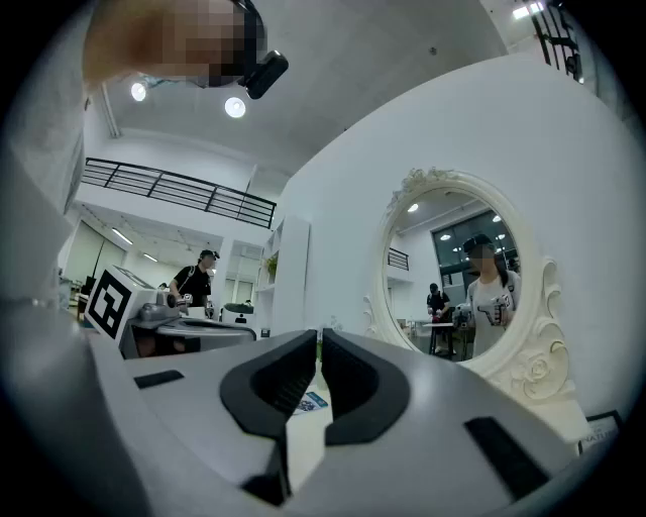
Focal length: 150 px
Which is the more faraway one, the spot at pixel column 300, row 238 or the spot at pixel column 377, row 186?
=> The spot at pixel column 300, row 238
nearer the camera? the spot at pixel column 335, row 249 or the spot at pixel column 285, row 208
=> The spot at pixel column 335, row 249
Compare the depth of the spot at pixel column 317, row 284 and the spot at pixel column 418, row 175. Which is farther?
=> The spot at pixel column 317, row 284
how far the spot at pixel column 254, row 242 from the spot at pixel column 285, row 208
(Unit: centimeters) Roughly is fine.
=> 111 centimeters
